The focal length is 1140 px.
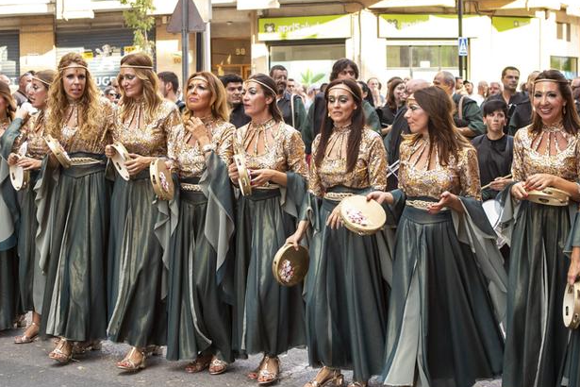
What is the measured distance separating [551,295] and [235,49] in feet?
104

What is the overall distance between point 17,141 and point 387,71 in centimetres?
2661

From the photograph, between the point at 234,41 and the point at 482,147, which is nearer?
the point at 482,147

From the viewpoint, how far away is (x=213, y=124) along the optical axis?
8391 mm

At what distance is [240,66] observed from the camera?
3779cm

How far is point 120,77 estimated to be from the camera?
875 centimetres

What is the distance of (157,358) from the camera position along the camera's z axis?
347 inches

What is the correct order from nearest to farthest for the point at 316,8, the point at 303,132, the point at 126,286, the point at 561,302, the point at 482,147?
the point at 561,302 → the point at 126,286 → the point at 482,147 → the point at 303,132 → the point at 316,8

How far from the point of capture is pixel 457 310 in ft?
23.7

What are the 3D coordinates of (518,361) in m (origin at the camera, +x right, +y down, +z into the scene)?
(1.43, 1.05, 7.11)

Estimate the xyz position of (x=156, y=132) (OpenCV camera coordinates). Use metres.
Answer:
(-1.00, -0.46, 8.55)

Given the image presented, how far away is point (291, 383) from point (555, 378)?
1871 millimetres

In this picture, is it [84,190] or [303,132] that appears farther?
[303,132]

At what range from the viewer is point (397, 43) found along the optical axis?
116 ft

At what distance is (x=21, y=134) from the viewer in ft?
30.4

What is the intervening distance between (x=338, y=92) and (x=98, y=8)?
105 ft

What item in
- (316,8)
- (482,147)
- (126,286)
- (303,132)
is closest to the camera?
(126,286)

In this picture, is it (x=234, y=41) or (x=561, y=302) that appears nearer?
(x=561, y=302)

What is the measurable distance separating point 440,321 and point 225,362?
5.99 ft

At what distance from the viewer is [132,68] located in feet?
28.2

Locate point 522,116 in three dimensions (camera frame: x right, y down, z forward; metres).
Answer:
(2.63, -0.87, 12.95)

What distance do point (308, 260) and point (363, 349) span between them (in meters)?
0.74

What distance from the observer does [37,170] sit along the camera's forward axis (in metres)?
9.37
